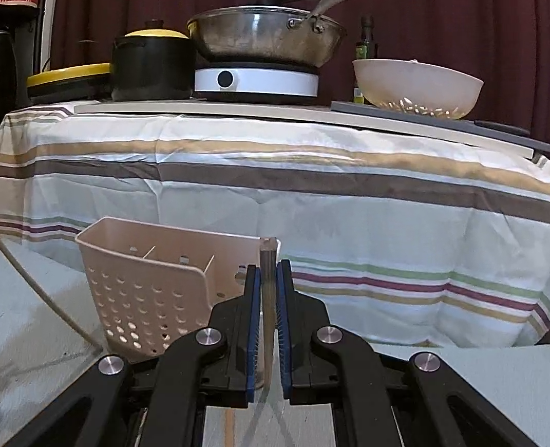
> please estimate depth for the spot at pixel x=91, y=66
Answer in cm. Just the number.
61.9
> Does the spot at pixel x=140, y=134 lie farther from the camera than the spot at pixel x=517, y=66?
No
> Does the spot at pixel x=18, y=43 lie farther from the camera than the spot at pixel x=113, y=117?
Yes
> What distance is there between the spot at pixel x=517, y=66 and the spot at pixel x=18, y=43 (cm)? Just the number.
161.6
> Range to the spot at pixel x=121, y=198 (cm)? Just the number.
48.6
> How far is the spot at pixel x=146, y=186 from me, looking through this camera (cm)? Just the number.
46.3
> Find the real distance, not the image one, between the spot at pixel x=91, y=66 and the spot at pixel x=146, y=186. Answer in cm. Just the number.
44.9
